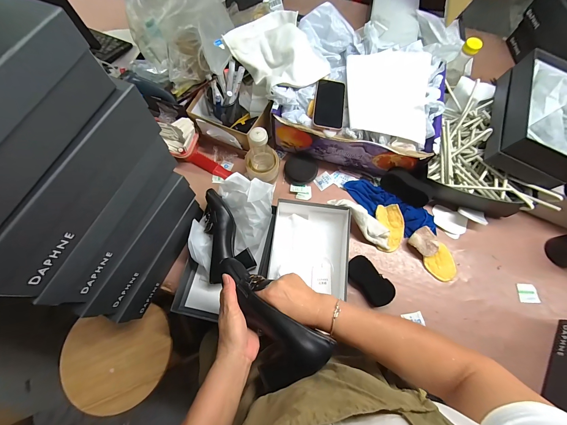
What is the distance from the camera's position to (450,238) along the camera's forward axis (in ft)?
2.140

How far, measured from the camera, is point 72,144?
0.992ft

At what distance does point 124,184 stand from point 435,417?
48.1 centimetres

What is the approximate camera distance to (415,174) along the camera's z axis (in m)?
0.628

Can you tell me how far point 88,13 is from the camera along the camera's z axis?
0.975 metres

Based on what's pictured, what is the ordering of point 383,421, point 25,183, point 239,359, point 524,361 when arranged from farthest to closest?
1. point 524,361
2. point 239,359
3. point 25,183
4. point 383,421

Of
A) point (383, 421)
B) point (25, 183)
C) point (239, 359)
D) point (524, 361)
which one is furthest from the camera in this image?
point (524, 361)

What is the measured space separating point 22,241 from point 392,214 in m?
0.690

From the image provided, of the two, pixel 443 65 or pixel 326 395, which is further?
pixel 443 65

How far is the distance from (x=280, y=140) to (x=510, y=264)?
0.674 m

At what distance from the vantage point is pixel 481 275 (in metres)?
0.628

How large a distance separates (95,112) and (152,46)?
51.0cm

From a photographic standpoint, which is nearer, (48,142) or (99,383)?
(48,142)

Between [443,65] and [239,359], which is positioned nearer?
[239,359]

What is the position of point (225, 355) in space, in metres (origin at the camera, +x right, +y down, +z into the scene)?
(-0.080, 0.197, 0.343)

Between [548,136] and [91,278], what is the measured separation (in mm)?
923

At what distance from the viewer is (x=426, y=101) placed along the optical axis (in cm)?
60.5

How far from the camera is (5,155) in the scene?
0.814 ft

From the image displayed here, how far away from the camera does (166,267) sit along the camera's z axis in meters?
0.607

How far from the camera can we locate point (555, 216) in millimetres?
662

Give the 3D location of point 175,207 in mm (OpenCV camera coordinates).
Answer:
(-233, -10, 535)

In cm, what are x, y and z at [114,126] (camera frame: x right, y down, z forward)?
(-23.1, -11.7, 33.9)

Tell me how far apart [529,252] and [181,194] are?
2.853 feet
